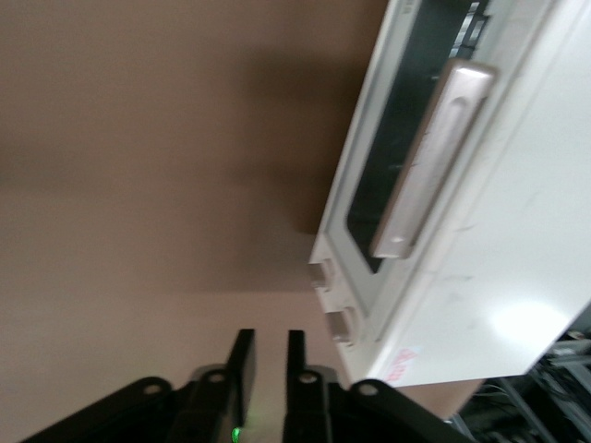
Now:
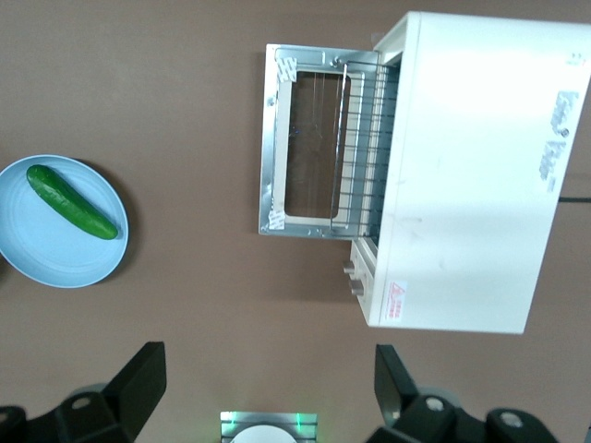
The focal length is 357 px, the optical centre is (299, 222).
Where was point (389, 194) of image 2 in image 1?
[441, 244]
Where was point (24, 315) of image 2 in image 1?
out of view
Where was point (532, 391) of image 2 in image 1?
hidden
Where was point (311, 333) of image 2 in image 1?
[249, 324]
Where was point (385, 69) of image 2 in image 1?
out of view
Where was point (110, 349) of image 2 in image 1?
out of view
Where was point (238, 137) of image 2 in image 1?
[150, 55]
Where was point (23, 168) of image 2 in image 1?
out of view
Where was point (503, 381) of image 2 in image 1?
hidden
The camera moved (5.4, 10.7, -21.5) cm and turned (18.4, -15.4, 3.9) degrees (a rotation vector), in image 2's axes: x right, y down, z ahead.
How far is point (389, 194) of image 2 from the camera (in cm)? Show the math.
Match in image 1: (441, 244)
Lens distortion: small
With the camera's turn undone = (441, 244) rotated by (-18.4, 15.4, -3.9) degrees = (594, 365)
Disparity in x = 594 - 389 = 205 px
Pixels from centre = 594 - 299 = 295 px
Depth = (focal length * move right - pixels from centre * move ahead) / disparity = (357 * 5.4 - 295 * (-21.5)) / 205 = (1927.8 - (-6342.5)) / 205 = 8270.3 / 205 = 40.3 cm
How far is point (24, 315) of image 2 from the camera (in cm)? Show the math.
Match in image 1: out of view, so can't triangulate
Depth ~ 64.8 cm
